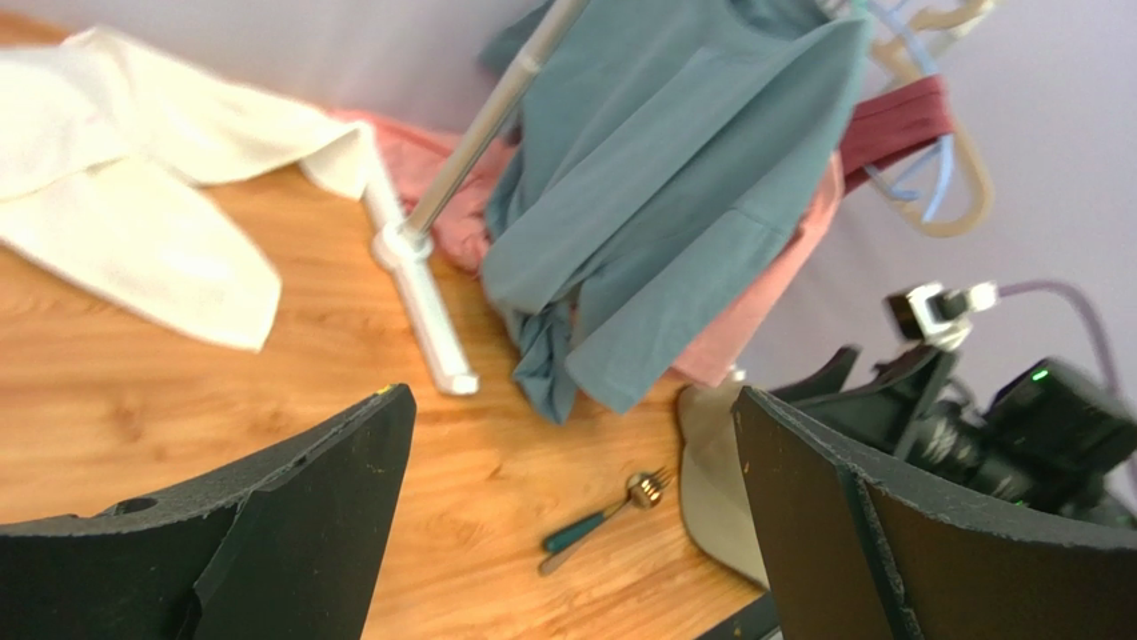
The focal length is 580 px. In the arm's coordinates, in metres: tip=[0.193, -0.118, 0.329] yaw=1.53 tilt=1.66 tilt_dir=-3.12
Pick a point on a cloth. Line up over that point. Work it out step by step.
Cloth: pixel (693, 94)
Going straight down, the gripper lands: below the image
Offset right in the image: about 0.118 m
Offset up in the image: about 0.373 m
Image right, in the arm's axes = (cos(yaw), sin(yaw)) = (cos(1.53), sin(1.53)) = (0.041, 0.999)
Image up, in the arm's axes = (-sin(yaw), cos(yaw)) = (-0.999, 0.041)
Move = offset right * image right + offset up * image up = 0.118 * (0.041, 0.999) + 0.373 * (-0.999, 0.041) = (-0.368, 0.133) m
New position = tip + move = (0.193, -0.118) + (-0.368, 0.133) = (-0.175, 0.015) m
Distance to move = sqrt((-0.368)^2 + 0.133^2) = 0.391 m
Lined up already (within 0.02 m)? 0.391 >= 0.02, so no
